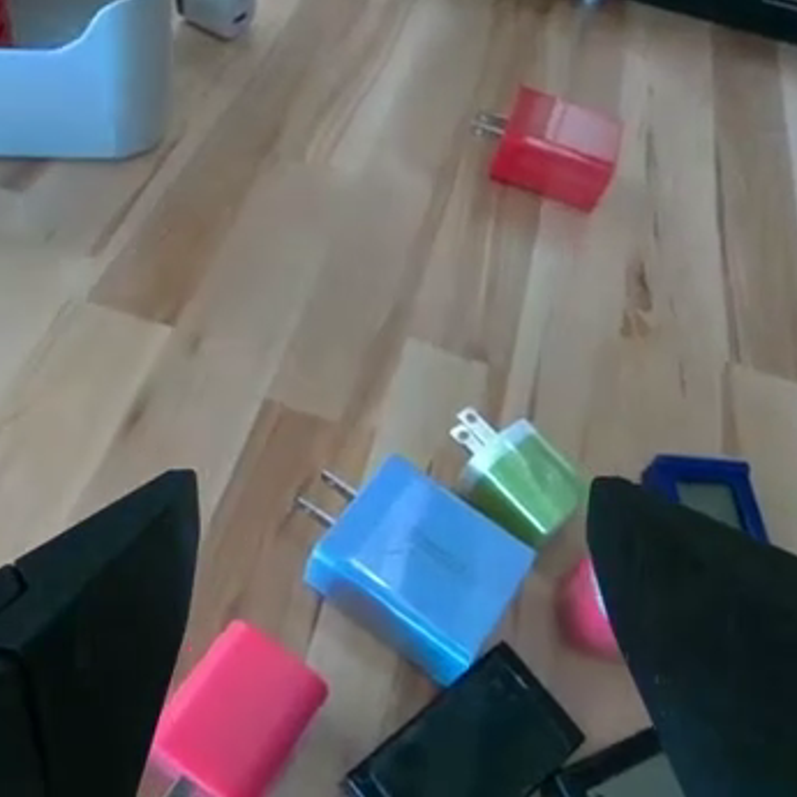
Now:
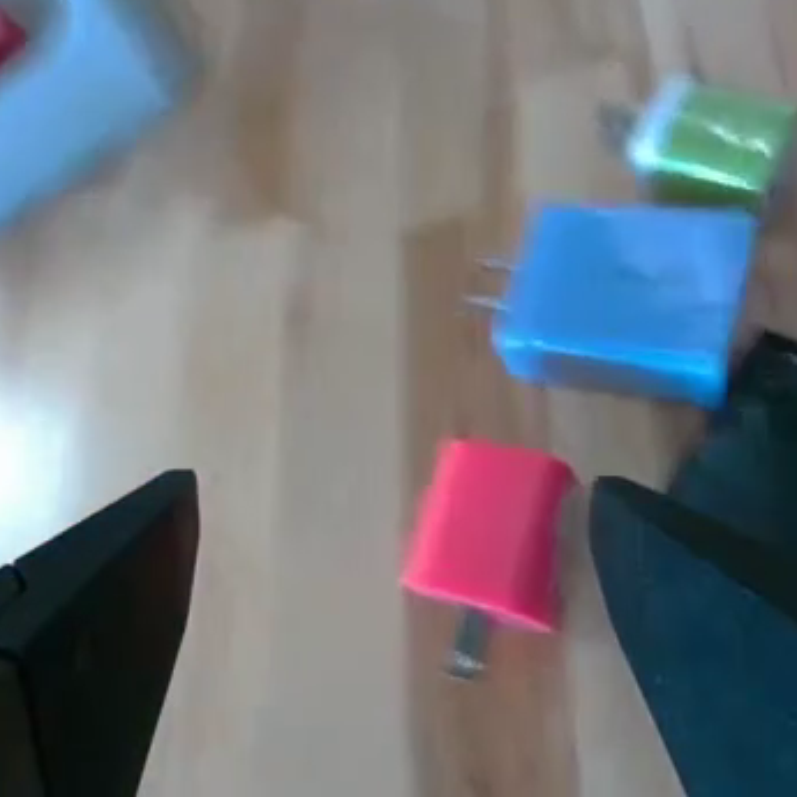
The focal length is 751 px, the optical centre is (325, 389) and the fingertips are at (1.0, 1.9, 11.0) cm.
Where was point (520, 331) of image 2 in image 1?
[335, 551]
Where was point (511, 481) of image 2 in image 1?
[276, 681]
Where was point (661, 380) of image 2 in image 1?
[420, 646]
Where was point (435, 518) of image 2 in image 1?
[197, 686]
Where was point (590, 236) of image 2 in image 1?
[417, 501]
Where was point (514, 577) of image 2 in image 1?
[244, 776]
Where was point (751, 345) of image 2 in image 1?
[489, 649]
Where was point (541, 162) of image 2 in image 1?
[399, 412]
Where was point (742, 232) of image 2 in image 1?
[525, 562]
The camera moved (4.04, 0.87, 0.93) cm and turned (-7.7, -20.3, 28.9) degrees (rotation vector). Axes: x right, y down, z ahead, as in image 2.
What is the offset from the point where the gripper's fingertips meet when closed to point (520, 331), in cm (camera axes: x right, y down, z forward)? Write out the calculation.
In image 1: (335, 551)
Lens distortion: small
Corrected for the turn = (335, 551) rotated by (7.7, 20.3, -28.9) degrees = (659, 364)
Disparity in x = 659 - 520 = 139 px
Pixels from centre = 659 - 325 = 334 px
Depth = (focal length * move right - pixels from centre * move ahead) / disparity = (751 * 4.04 - 334 * 0.93) / 139 = (3034.04 - 310.62) / 139 = 2723.42 / 139 = 19.6 cm
Right of the camera = (x - centre x) * depth / focal length = (520 - 325) * 19.6 / 751 = 5.1 cm
Down from the camera = (y - centre y) * depth / focal length = (331 - 389) * 19.6 / 751 = -1.5 cm
From the fingertips = (right, down, depth) - fingertips = (5.1, -1.5, 19.6) - (1.0, 1.9, 11.0) = (4.1, -3.4, 8.6) cm
Is that point where the fingertips would close? no
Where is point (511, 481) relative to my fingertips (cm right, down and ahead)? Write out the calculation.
In image 1: (276, 681)
Lens distortion: small
Corrected for the turn = (276, 681) rotated by (7.7, 20.3, -28.9) degrees = (664, 509)
Disparity in x = 664 - 511 = 153 px
Pixels from centre = 664 - 325 = 339 px
Depth = (focal length * move right - pixels from centre * move ahead) / disparity = (751 * 4.04 - 339 * 0.93) / 153 = (3034.04 - 315.27) / 153 = 2718.77 / 153 = 17.8 cm
Right of the camera = (x - centre x) * depth / focal length = (511 - 325) * 17.8 / 751 = 4.4 cm
Down from the camera = (y - centre y) * depth / focal length = (481 - 389) * 17.8 / 751 = 2.2 cm
From the fingertips = (right, down, depth) - fingertips = (4.4, 2.2, 17.8) - (1.0, 1.9, 11.0) = (3.4, 0.3, 6.8) cm
Is that point where the fingertips would close? no
